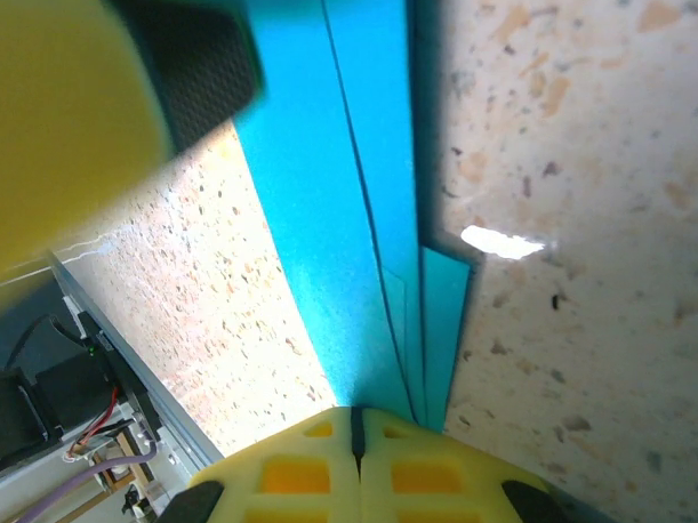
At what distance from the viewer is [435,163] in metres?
0.055

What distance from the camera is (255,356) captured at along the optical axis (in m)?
0.135

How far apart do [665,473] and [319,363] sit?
0.227 feet

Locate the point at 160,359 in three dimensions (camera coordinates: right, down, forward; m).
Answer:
(-0.113, 0.059, 0.268)

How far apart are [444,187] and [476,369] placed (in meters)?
0.027

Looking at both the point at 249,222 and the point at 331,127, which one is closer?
the point at 331,127

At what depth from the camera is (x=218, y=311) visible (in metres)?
0.145

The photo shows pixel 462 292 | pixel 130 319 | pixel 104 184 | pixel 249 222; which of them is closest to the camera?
pixel 104 184

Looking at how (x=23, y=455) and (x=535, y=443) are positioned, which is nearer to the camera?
(x=535, y=443)

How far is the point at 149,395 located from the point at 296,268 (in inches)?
14.50

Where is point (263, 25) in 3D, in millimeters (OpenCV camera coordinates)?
(-12, -33, 63)

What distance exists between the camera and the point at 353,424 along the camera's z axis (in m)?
0.080

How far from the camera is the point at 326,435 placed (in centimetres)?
7.7

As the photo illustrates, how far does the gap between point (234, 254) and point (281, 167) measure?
4.5cm

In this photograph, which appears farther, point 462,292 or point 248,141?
point 248,141

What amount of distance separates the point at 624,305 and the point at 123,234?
0.210 meters

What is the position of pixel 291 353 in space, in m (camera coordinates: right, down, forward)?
(-0.014, 0.023, 0.113)

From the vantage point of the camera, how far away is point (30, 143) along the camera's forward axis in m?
0.031

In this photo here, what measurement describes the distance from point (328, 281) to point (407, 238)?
0.078 feet

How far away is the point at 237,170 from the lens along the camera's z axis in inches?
3.76

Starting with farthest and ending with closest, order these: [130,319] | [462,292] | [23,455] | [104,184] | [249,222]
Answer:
[23,455] → [130,319] → [249,222] → [462,292] → [104,184]

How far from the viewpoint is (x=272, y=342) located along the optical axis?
120mm

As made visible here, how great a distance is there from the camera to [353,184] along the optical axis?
0.065 metres
